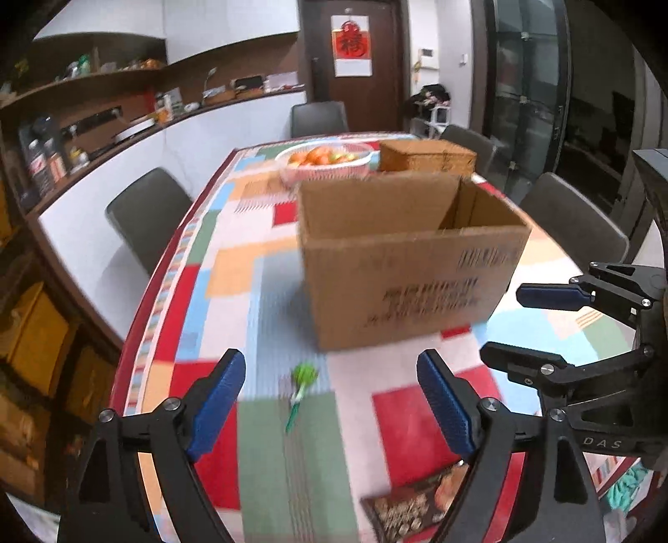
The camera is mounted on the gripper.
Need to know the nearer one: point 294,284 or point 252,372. It looks like point 252,372 is nearer.
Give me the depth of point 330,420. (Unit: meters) Around 0.235 m.
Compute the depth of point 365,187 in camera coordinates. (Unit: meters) Its depth is about 0.300 m.
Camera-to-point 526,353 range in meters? Somewhere near 0.097 m.
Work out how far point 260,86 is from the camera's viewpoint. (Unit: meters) Its depth is about 1.560 m.
